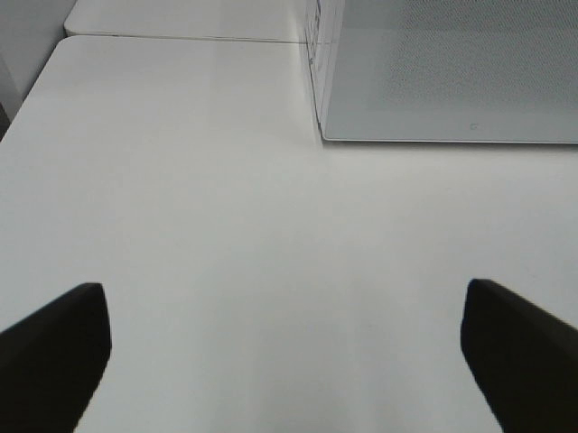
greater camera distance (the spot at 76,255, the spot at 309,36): the spot at 309,36
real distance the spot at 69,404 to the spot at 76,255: 35 centimetres
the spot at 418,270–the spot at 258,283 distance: 15 centimetres
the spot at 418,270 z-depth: 42 centimetres
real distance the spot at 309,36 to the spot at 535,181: 37 centimetres
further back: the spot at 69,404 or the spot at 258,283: the spot at 258,283
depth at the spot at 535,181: 51 centimetres
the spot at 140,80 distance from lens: 62 centimetres
